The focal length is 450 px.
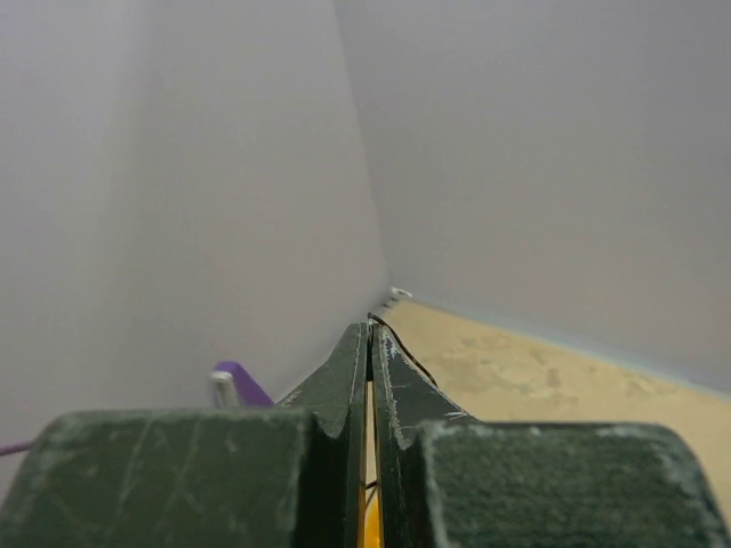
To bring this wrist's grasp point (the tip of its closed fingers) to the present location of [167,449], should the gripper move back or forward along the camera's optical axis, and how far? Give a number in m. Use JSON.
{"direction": "back", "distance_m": 0.117}

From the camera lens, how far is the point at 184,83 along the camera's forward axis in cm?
65.8

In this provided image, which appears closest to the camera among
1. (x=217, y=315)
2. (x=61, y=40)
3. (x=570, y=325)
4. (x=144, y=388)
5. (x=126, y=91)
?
(x=61, y=40)

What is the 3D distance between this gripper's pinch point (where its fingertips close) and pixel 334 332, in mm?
883

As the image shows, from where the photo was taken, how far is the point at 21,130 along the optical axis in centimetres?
53.1

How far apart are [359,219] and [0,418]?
69.4 centimetres

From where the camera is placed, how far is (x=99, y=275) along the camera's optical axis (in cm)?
63.1

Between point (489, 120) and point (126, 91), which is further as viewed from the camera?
point (489, 120)

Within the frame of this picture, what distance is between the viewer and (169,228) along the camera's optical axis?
0.689 metres

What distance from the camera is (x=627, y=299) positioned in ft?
2.422

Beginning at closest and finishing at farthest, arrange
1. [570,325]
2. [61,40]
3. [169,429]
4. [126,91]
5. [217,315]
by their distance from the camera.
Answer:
[169,429], [61,40], [126,91], [217,315], [570,325]

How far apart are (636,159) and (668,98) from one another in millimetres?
86

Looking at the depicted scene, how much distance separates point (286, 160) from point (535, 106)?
0.433 m

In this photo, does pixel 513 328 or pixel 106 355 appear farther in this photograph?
pixel 513 328

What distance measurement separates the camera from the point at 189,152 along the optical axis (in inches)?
27.02

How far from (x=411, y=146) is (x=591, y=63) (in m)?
0.352

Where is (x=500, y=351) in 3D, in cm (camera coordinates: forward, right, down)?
(86.6, 24.3, 13.5)

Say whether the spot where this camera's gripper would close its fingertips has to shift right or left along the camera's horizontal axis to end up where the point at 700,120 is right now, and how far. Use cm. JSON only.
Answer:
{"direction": "right", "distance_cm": 41.2}

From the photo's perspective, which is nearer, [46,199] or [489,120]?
[46,199]

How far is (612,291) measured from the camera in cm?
75.0

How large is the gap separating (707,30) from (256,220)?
688mm

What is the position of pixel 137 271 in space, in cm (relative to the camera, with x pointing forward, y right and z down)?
(66.7, -35.4, -1.5)

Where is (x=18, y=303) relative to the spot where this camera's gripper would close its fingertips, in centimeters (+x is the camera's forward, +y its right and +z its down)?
(41.6, -45.2, 1.0)

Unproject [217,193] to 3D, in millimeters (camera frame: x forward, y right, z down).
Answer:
(736, -258, -144)

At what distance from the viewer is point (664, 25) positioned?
0.539 m

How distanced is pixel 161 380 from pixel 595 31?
823 mm

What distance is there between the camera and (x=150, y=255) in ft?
2.220
